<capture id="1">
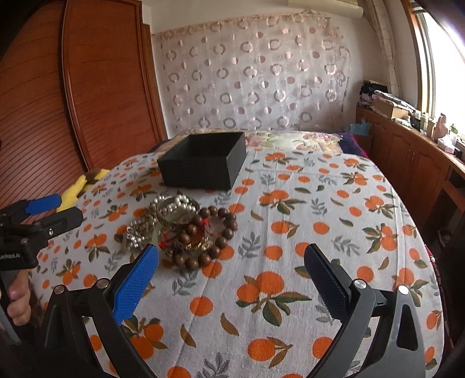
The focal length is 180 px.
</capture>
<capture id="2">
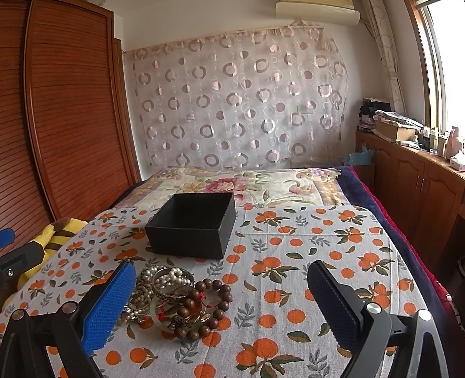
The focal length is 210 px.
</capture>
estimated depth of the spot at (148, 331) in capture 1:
11.5 centimetres
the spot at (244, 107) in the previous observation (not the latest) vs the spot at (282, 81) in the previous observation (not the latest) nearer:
the spot at (282, 81) in the previous observation (not the latest)
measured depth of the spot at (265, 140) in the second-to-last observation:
120.7 centimetres
